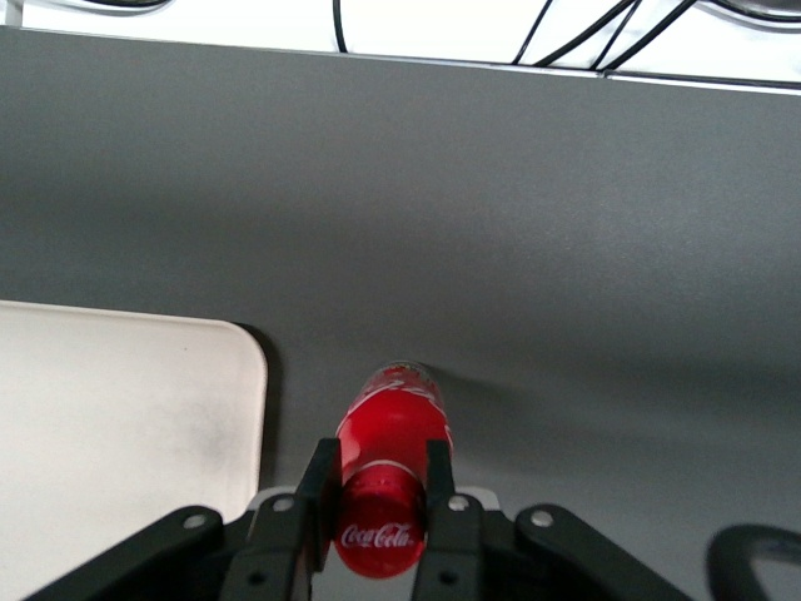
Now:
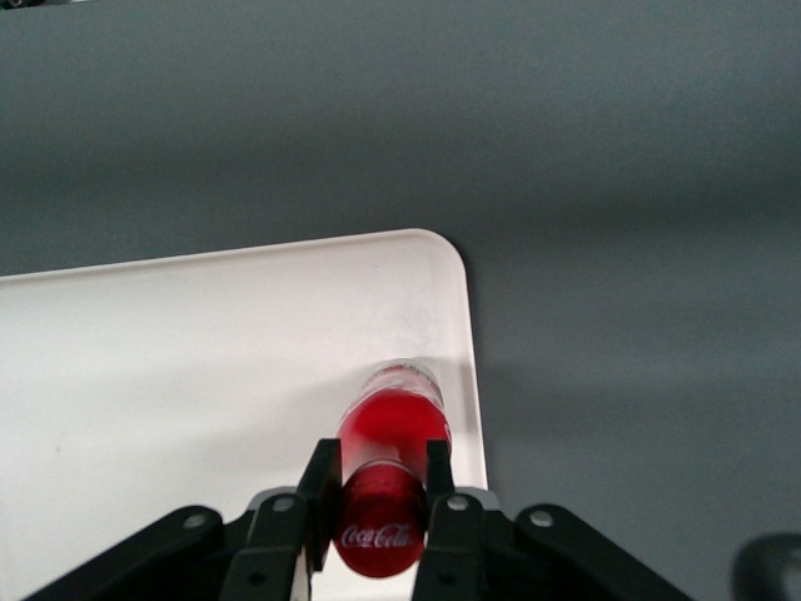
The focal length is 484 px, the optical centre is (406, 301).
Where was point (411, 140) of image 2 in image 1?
[243, 228]
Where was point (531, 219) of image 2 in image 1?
[350, 332]
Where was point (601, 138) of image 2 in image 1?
[437, 263]
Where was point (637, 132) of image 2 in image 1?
[475, 263]
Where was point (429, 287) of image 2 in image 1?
[234, 381]
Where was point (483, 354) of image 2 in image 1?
[277, 461]
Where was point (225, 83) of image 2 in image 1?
[70, 133]
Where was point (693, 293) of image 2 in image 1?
[504, 441]
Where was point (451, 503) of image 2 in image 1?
on the gripper
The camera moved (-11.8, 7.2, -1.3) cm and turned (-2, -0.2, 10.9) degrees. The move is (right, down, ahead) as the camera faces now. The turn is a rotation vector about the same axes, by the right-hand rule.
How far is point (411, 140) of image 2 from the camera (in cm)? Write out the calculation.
Match in image 1: (243, 228)
Lens distortion: small
Without the rotation = (243, 228) rotated by (2, 0.2, -10.9) degrees = (232, 243)
Parallax in x = 232 - 411 = -179 px
Pixels from centre = 232 - 406 = -174 px
Depth = (focal length * move right - pixels from centre * move ahead) / parallax = (484 * (-11.8) - (-174) * (-1.3)) / (-179) = (-5711.2 - 226.2) / (-179) = -5937.4 / (-179) = 33.2 cm
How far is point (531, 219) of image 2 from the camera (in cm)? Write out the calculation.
Match in image 1: (350, 332)
Lens distortion: small
Without the rotation = (350, 332) rotated by (2, 0.2, -10.9) degrees = (357, 325)
Parallax in x = 357 - 531 = -174 px
Pixels from centre = 357 - 406 = -49 px
Depth = (focal length * move right - pixels from centre * move ahead) / parallax = (484 * (-11.8) - (-49) * (-1.3)) / (-174) = (-5711.2 - 63.7) / (-174) = -5774.9 / (-174) = 33.2 cm
